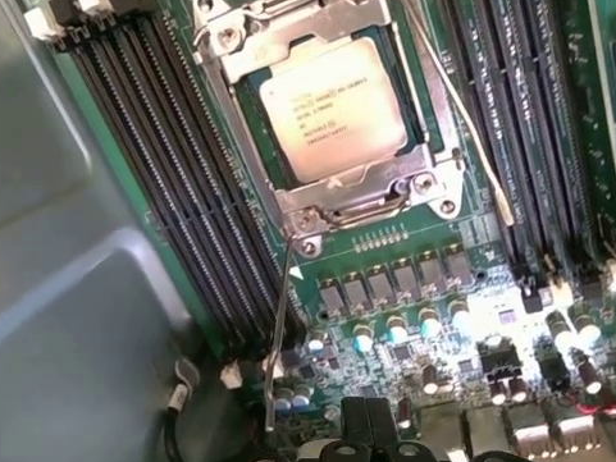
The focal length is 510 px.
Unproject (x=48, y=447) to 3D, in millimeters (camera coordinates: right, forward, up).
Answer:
(-72, 139, -60)

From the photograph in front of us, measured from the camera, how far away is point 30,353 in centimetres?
14.5

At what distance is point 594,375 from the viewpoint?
19.7 centimetres

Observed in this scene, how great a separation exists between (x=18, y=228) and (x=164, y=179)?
5.7 cm

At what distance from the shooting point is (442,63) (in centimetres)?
16.8

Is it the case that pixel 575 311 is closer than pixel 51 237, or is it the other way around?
pixel 51 237

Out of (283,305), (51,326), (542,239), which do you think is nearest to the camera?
(51,326)

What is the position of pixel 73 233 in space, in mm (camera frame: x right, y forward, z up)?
(-82, 180, -1)

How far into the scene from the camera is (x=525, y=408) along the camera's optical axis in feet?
0.687

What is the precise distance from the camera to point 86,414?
0.158 m

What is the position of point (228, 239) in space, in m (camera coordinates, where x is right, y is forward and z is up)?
(-0.032, 0.204, -0.004)

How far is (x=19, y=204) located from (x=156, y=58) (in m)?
0.069

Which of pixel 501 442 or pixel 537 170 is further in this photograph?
pixel 501 442

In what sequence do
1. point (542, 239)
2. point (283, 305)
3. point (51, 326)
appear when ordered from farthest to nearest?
point (283, 305)
point (542, 239)
point (51, 326)

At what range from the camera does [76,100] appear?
19.6cm

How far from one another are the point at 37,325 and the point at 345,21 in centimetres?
13.4

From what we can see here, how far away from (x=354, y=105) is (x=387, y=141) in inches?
0.66

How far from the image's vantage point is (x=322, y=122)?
176 mm

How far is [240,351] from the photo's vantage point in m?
0.216

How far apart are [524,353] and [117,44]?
0.654 feet

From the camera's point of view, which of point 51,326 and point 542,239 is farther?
point 542,239

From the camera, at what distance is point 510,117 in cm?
16.8

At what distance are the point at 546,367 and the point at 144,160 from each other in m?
0.184
